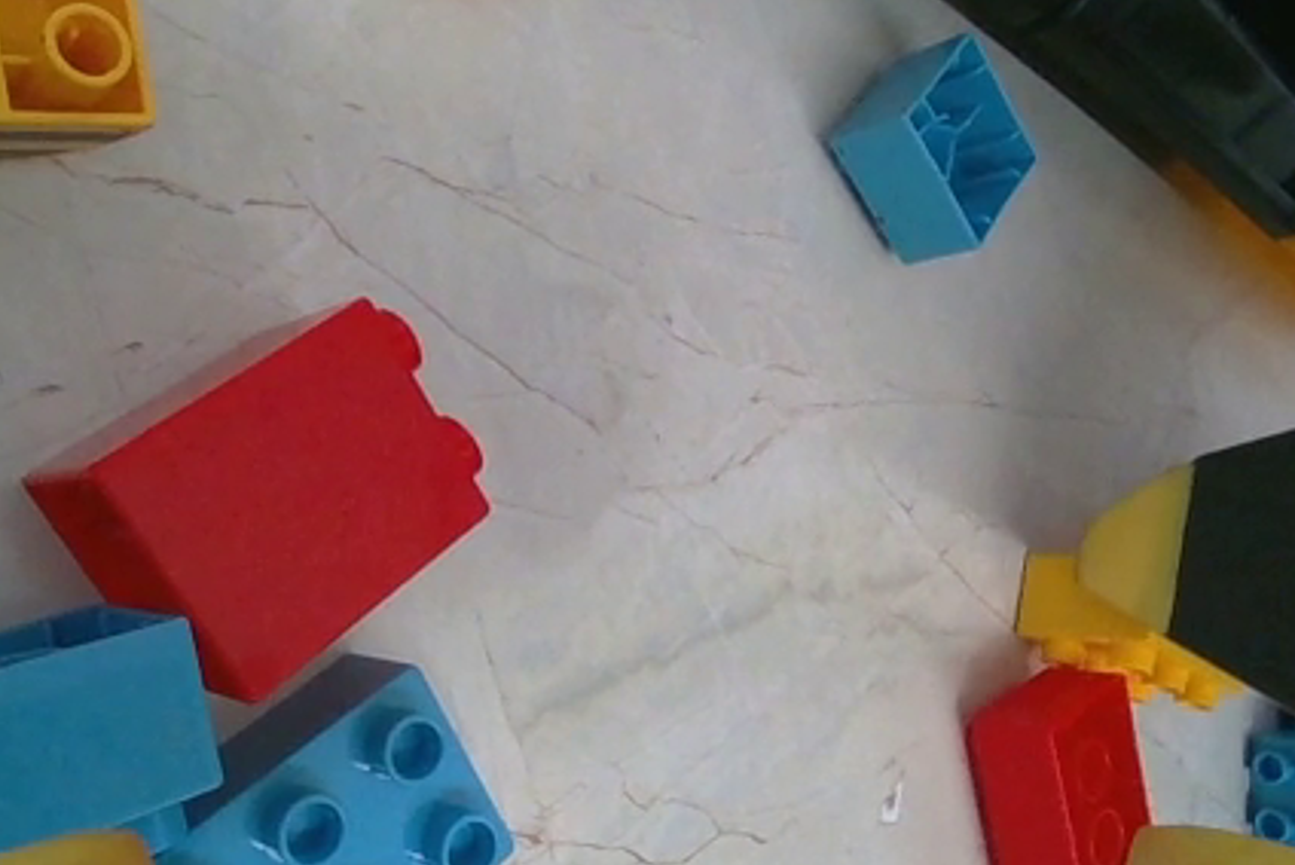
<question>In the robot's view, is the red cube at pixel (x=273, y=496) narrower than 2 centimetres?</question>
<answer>No</answer>
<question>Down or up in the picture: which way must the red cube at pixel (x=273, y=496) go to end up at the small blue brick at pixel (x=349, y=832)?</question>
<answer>Down</answer>
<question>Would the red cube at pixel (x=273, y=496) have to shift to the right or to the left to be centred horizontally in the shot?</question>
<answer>Right</answer>
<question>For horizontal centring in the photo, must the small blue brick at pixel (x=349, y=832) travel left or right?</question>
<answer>Right</answer>
